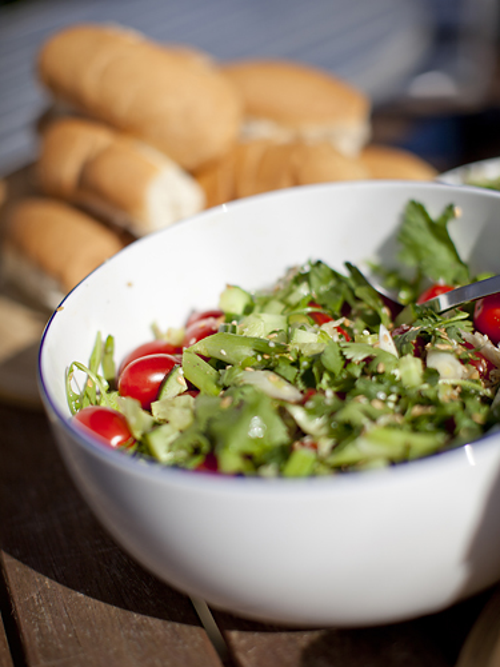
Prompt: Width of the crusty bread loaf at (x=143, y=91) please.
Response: 2.6 inches

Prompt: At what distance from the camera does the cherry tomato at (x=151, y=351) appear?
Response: 15.9 inches

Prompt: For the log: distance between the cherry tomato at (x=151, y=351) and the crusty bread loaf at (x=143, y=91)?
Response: 11.7 inches

